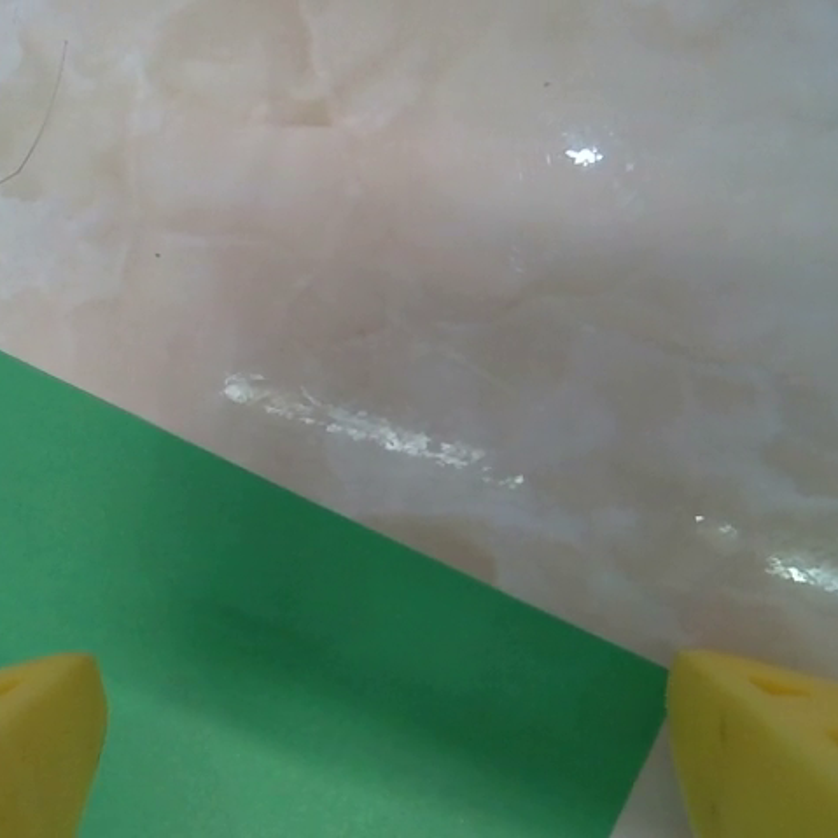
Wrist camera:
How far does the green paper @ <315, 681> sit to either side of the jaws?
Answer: Left: 11 mm.
